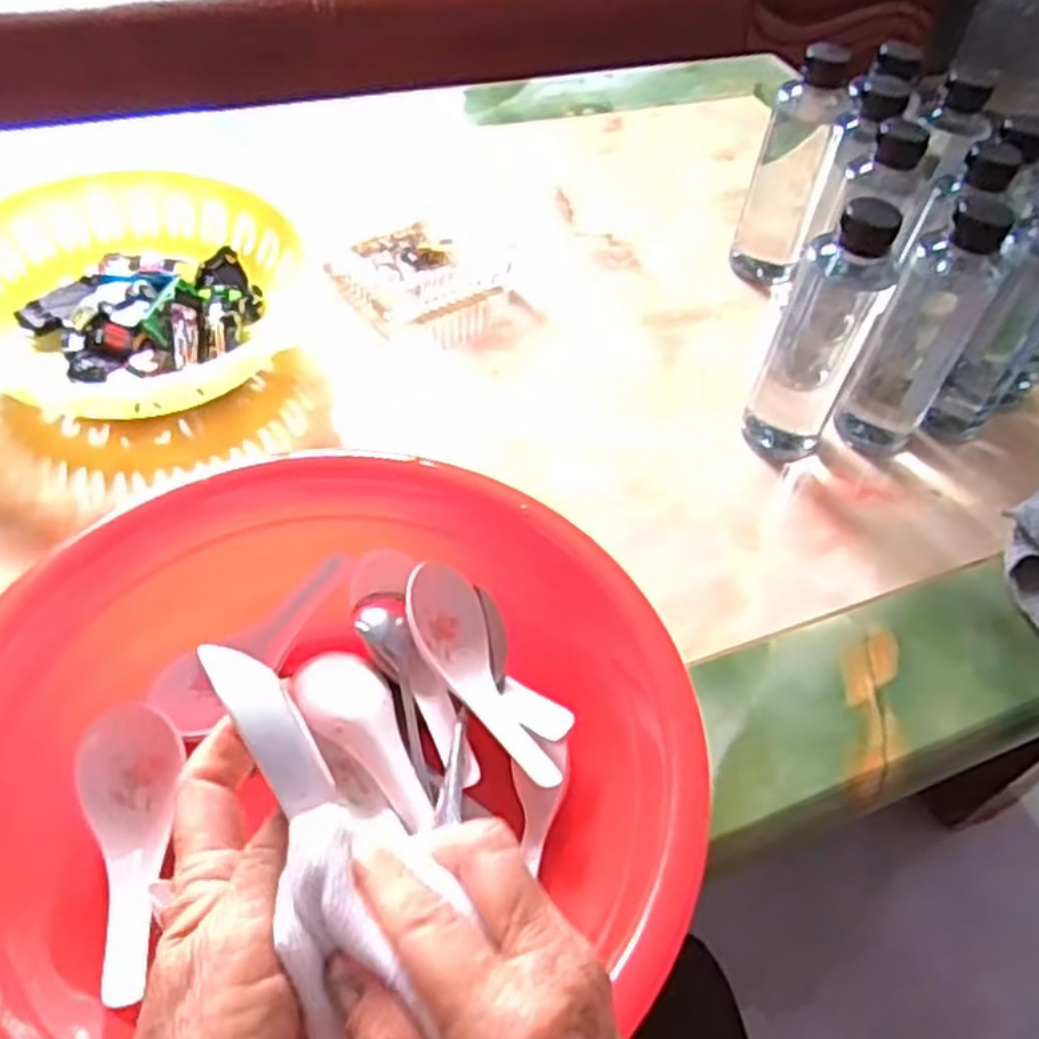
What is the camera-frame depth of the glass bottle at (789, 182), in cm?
68.3
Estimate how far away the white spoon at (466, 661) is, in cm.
43.2
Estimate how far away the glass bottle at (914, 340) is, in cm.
56.9
